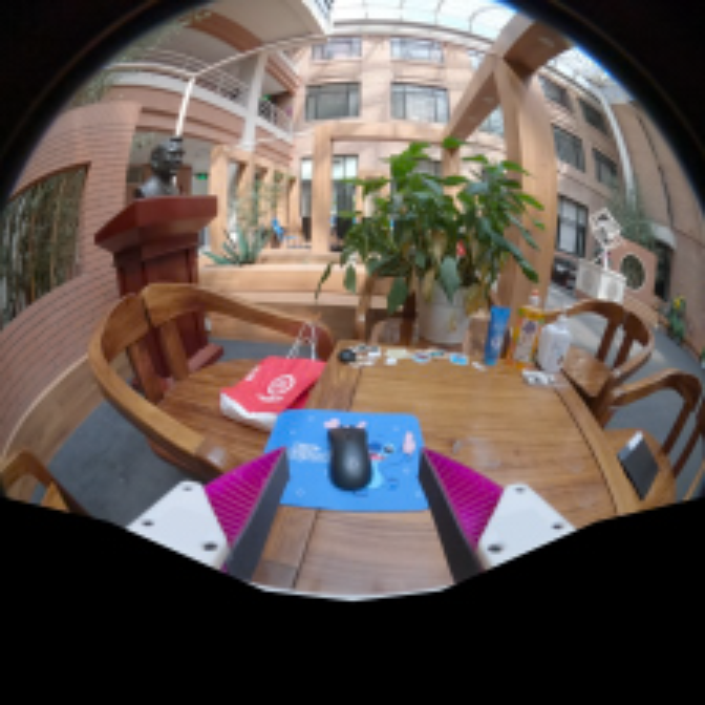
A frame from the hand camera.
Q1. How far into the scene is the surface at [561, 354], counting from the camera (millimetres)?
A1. 614

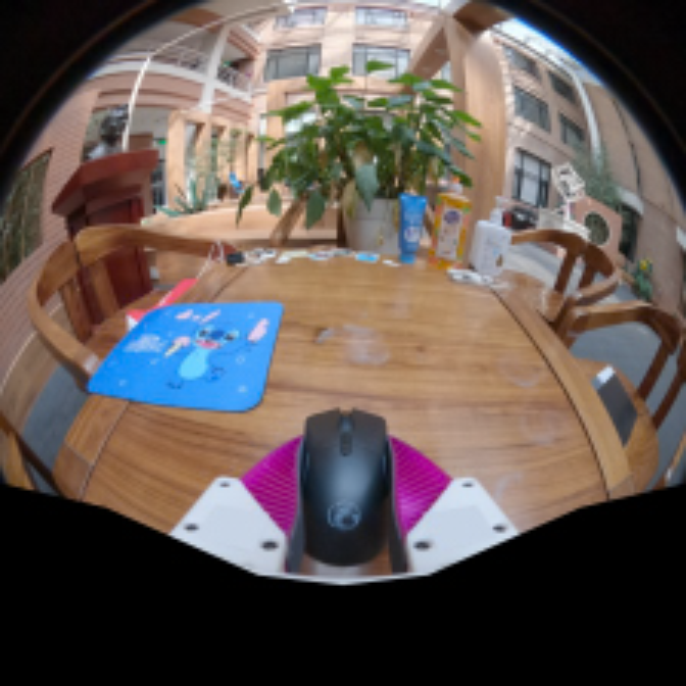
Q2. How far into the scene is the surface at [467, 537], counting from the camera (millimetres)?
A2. 63

